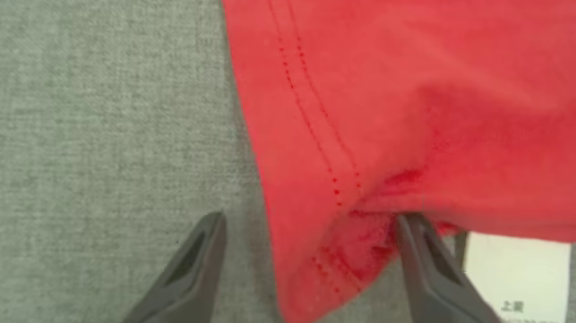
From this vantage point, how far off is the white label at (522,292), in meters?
About 0.099 meters.
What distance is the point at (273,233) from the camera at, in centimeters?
About 9.0 centimeters.
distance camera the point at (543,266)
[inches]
About 4.0 inches.
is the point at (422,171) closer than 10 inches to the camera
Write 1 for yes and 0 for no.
1
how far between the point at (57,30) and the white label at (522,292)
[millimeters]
About 128 millimeters.
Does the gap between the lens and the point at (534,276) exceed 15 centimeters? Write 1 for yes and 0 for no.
0
